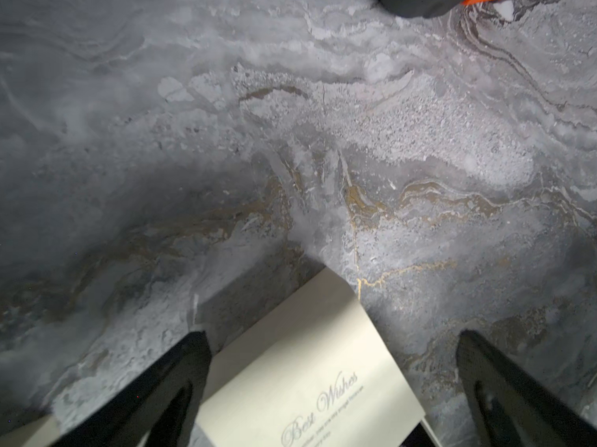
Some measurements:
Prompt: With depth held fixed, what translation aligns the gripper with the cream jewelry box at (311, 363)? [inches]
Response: Left 0.4in, down 1.0in

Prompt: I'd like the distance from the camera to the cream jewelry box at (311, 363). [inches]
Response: 4.6in

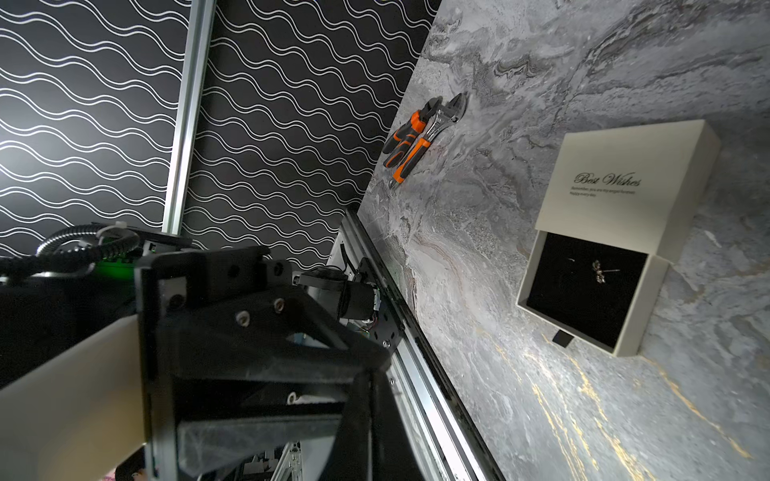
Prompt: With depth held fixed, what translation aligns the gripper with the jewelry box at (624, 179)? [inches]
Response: Right 6.8in, up 1.5in

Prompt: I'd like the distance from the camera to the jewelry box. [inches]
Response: 7.3in

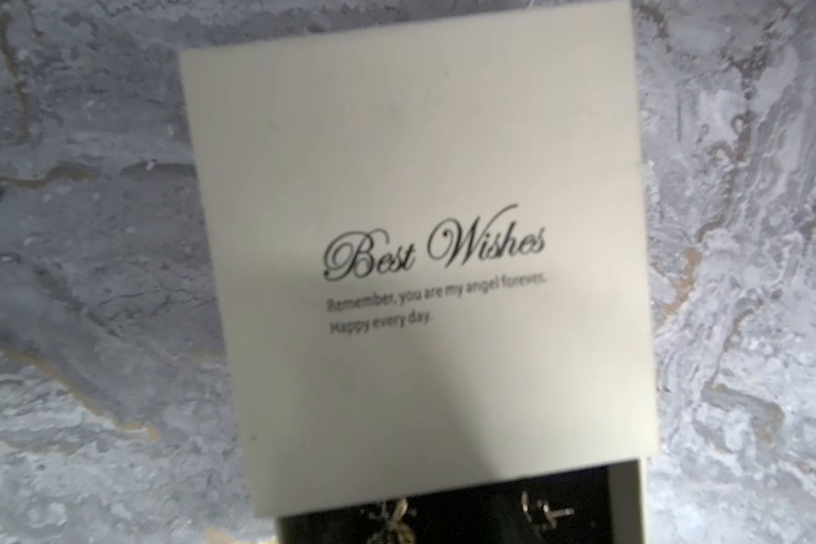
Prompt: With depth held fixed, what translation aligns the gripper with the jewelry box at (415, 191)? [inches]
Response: Left 0.0in, up 2.7in

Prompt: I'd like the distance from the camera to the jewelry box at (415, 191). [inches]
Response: 3.0in

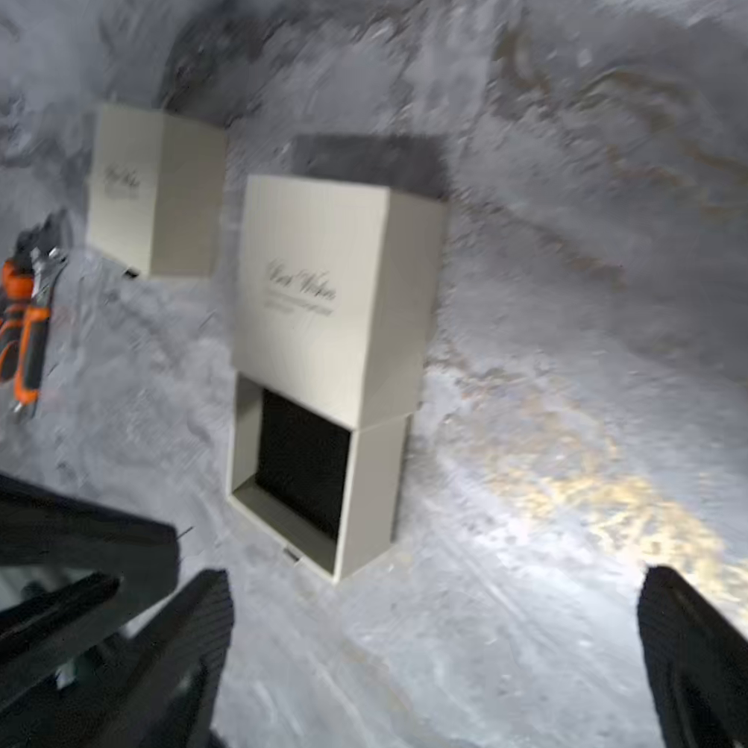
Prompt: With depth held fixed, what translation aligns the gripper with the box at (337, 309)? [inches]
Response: Left 1.5in, up 0.3in

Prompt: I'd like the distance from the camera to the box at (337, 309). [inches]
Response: 7.1in

